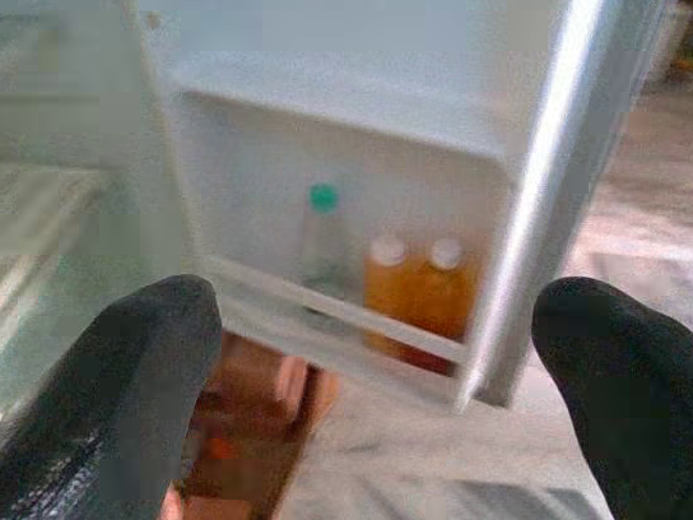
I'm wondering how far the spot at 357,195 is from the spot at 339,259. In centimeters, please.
8.7 centimetres
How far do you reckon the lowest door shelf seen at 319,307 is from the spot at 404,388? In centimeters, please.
12.7 centimetres
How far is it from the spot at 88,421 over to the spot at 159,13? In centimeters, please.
44.3 centimetres
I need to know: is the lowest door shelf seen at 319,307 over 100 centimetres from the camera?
no
